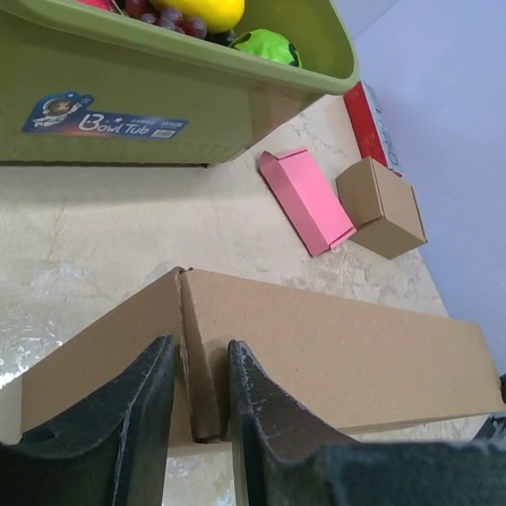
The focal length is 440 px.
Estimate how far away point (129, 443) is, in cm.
8.1
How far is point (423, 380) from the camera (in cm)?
22.9
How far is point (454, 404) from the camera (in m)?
0.240
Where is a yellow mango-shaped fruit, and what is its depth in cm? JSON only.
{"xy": [229, 19], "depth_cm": 41.7}
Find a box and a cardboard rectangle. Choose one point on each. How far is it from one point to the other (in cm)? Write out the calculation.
Box: at (379, 200), depth ≈ 57.8 cm
Cardboard rectangle: at (293, 176), depth ≈ 52.9 cm
Offset in the image plane ≈ 12.3 cm
Depth offset = 57.8 − 52.9 = 4.9 cm
Distance = √(offset in the image plane² + depth offset²) = √(12.3² + 4.9²) = 13.2 cm
